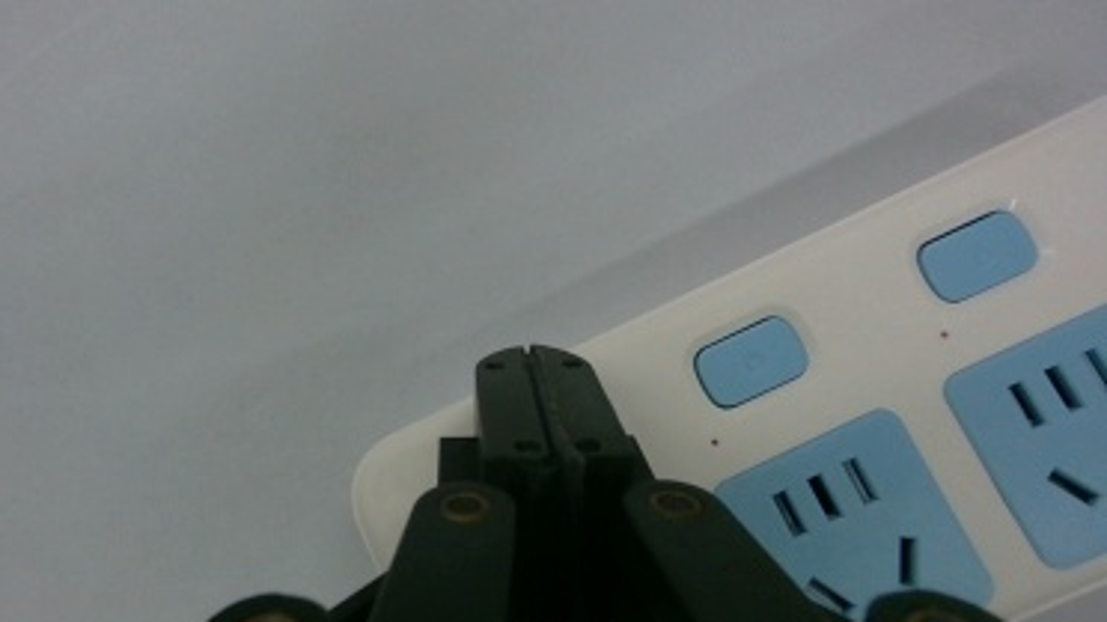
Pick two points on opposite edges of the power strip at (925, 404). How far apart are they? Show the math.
Physical size ≈ 7.1 cm
Edges: (840, 224), (1025, 617)
Size in pixels = √((1025 - 840)² + (617 - 224)²) = 434 px
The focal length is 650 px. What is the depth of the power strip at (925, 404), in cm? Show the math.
Depth = focal length × physical size / size in pixels = 650 × 7.1 / 434 = 10.6 cm
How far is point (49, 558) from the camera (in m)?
0.152
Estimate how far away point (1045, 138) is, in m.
0.113
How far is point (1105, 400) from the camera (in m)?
0.106
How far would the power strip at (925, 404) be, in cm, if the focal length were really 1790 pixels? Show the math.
Depth = focal length × physical size / size in pixels = 1790 × 7.1 / 434 = 29.3 cm
